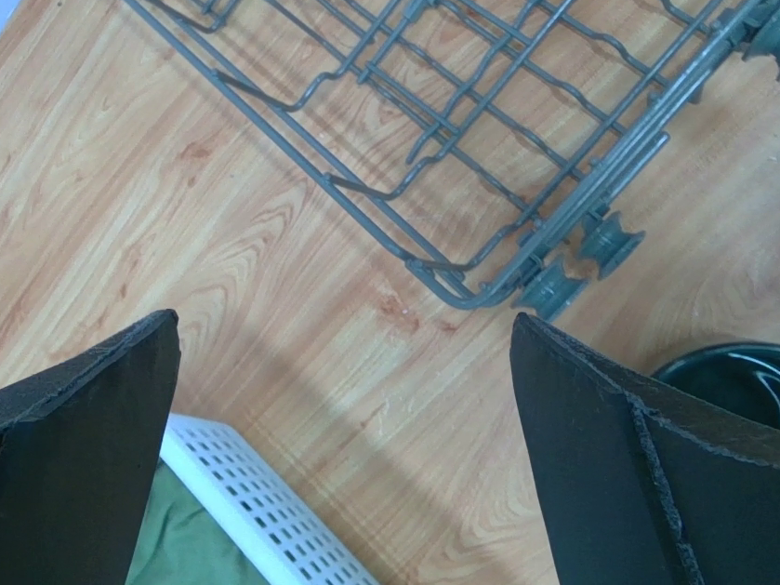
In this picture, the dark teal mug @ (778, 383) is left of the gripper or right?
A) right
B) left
A
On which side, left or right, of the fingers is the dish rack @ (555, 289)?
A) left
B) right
B
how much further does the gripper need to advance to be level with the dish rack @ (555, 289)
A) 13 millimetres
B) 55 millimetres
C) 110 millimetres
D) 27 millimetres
B
